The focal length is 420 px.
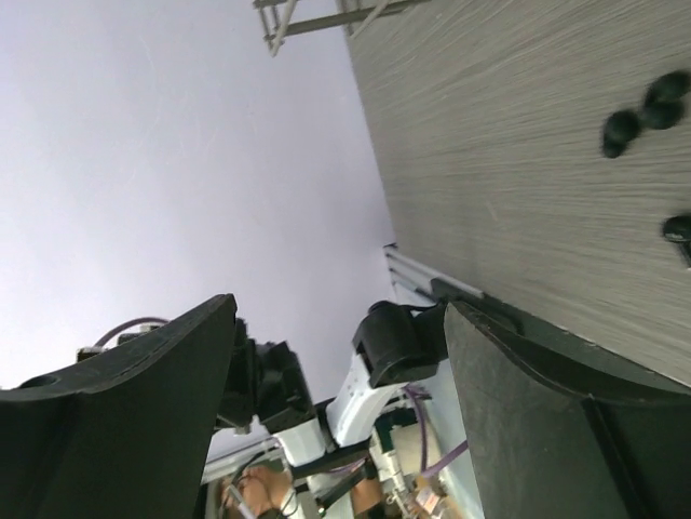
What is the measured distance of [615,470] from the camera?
0.193 ft

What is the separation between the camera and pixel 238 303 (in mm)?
752

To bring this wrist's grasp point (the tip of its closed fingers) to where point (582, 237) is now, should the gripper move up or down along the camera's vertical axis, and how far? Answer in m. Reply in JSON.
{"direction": "up", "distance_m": 0.034}

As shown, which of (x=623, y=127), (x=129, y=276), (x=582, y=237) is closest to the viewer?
(x=623, y=127)

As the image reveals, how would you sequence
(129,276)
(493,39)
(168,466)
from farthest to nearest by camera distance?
(129,276)
(493,39)
(168,466)

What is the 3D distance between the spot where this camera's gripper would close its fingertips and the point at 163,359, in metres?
0.069

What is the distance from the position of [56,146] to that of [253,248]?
13.10 inches

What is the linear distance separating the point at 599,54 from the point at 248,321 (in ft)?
2.141

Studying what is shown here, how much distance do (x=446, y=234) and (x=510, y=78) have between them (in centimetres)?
22.7

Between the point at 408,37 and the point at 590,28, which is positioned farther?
the point at 408,37

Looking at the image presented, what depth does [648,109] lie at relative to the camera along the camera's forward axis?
0.705 ft

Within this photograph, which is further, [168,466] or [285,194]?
[285,194]

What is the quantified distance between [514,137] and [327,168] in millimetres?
446

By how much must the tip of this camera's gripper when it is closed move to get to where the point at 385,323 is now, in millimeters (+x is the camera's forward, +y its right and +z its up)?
(321, 46, -54)

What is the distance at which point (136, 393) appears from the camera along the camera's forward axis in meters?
0.081

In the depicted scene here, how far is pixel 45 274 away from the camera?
662 millimetres

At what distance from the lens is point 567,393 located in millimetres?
69

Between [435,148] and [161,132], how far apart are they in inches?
17.64

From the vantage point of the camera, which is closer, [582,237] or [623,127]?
[623,127]

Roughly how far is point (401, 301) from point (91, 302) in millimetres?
537

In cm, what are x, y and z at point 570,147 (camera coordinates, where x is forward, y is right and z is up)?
(28.8, 15.3, 7.6)

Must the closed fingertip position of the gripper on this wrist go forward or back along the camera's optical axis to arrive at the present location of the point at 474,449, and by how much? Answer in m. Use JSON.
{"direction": "back", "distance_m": 0.032}

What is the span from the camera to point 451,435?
29.94 inches

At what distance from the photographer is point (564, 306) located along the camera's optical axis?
13.70 inches

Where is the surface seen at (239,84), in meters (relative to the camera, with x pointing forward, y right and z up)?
(0.688, -0.177, 0.284)

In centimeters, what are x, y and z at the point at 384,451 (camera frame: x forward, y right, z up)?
(85.9, 7.7, -39.2)

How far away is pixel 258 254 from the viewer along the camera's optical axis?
2.445 ft
